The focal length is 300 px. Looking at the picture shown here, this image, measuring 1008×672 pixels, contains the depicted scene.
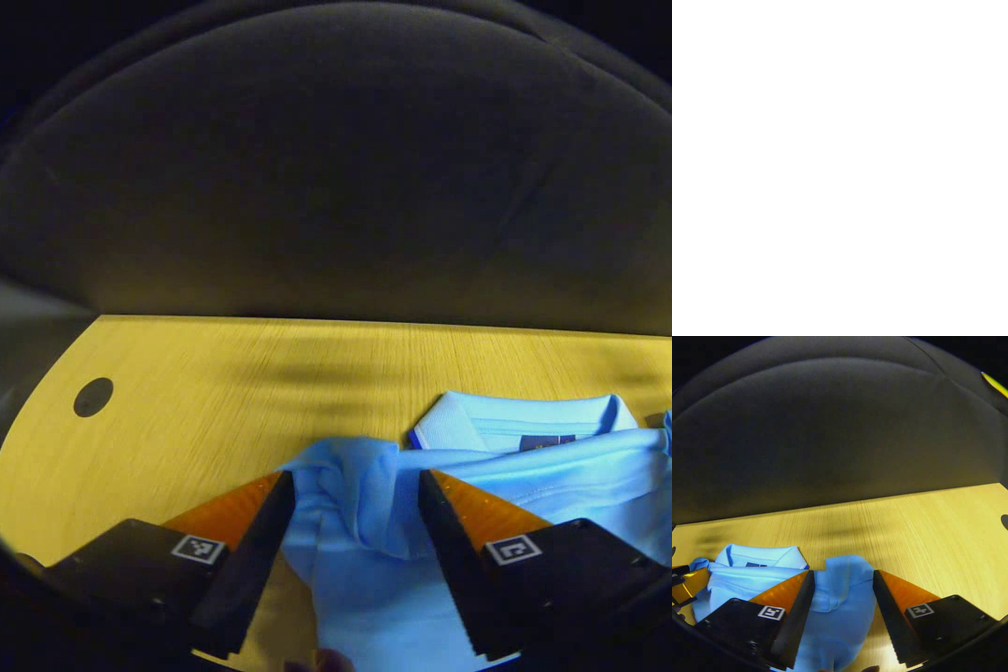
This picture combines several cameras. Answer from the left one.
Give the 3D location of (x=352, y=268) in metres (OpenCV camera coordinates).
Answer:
(0.011, -0.050, 0.194)

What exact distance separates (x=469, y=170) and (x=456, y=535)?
169 mm

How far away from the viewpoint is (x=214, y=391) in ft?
0.676

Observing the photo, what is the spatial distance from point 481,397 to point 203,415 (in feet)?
0.614

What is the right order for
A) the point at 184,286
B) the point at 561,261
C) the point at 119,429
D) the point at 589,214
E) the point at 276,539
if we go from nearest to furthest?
the point at 276,539, the point at 589,214, the point at 561,261, the point at 119,429, the point at 184,286

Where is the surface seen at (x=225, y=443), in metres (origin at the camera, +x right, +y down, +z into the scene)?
(-0.072, 0.078, 0.172)

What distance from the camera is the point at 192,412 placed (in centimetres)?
19.2

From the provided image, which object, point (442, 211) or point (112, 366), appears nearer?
point (442, 211)

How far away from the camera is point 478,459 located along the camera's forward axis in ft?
0.454

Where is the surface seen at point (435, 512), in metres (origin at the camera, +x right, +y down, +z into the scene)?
(0.038, 0.078, 0.093)

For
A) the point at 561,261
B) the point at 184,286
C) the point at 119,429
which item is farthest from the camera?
the point at 184,286

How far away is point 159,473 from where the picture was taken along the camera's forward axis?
0.509 feet

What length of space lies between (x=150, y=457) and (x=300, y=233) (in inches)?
7.80

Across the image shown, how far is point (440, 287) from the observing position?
19.9cm

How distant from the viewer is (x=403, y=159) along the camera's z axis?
0.372 feet

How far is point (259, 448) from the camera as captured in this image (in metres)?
0.169

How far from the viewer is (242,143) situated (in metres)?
0.112

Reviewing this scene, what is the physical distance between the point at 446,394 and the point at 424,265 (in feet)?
0.309

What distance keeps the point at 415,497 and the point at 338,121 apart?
200 millimetres

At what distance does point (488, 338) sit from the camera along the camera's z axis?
0.727ft

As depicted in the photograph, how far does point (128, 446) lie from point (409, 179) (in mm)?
265

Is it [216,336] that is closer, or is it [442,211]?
[442,211]

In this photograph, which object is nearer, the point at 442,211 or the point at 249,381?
the point at 442,211
